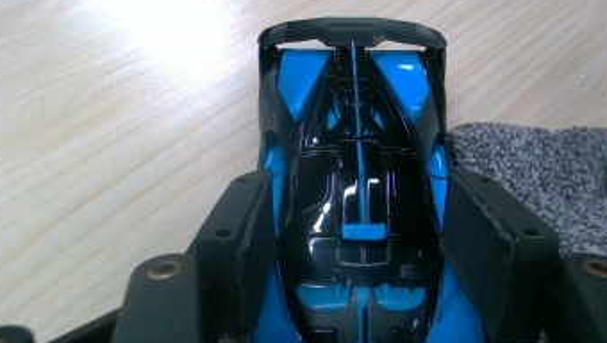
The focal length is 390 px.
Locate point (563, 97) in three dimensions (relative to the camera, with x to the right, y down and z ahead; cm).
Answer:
(11.7, -3.3, 16.7)

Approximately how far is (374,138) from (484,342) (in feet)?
0.176

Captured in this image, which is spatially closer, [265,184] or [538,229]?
[538,229]

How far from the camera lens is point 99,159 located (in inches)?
6.11

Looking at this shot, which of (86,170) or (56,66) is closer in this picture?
(86,170)

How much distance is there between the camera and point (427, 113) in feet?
0.375

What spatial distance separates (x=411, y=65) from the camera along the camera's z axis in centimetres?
12.7

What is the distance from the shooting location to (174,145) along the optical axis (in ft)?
0.518

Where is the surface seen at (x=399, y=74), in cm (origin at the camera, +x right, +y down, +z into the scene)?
(3.1, -3.1, 12.4)

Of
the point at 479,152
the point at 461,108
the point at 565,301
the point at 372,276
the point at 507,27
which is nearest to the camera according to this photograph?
the point at 565,301

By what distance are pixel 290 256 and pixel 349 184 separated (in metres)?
0.022

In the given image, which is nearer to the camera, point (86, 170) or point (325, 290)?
point (325, 290)

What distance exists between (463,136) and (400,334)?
9.3 cm

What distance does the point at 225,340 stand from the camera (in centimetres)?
7.2

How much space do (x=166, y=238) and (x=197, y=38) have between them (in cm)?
10.5

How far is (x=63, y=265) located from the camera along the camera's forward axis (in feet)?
0.435

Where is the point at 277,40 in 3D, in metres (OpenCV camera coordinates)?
(-0.008, -0.044, 0.130)

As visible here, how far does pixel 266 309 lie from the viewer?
0.282ft

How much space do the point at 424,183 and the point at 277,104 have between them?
0.049 m

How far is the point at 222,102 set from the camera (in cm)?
17.0

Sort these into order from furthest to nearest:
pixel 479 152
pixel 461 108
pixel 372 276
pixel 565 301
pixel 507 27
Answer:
pixel 507 27, pixel 461 108, pixel 479 152, pixel 372 276, pixel 565 301

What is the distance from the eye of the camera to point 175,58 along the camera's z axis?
18.6 cm

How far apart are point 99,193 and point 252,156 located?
0.190 feet
